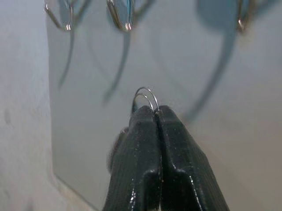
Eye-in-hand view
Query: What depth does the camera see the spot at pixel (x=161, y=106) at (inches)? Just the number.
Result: 4.1
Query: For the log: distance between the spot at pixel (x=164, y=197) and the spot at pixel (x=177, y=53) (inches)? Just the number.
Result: 2.8
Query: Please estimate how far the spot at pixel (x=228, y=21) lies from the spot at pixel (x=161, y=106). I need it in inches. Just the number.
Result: 2.1
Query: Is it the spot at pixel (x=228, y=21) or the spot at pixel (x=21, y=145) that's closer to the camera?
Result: spot at pixel (x=228, y=21)
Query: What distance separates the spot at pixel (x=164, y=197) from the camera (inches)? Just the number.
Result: 2.5
